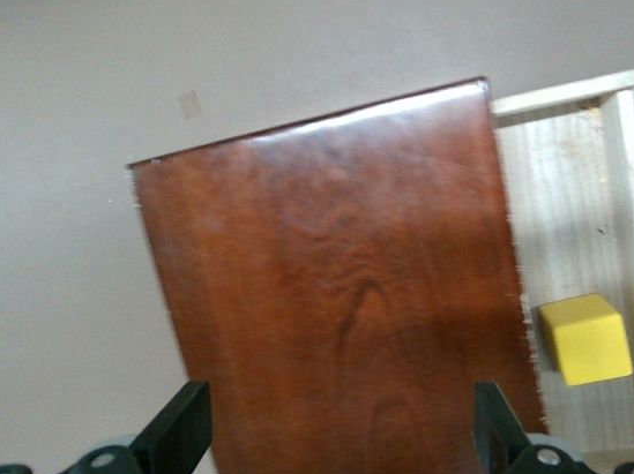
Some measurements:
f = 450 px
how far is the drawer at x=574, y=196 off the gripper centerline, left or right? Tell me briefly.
Approximately 18.1cm right.

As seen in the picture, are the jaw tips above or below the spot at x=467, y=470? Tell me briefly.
The jaw tips appear above the spot at x=467, y=470 in the picture.

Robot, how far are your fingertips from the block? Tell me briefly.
The fingertips are 23.3cm from the block.

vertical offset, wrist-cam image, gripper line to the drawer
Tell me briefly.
Around 6.7cm up, I think.

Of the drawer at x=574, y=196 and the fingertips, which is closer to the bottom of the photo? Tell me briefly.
The fingertips are nearer the bottom of the photo than the drawer at x=574, y=196.

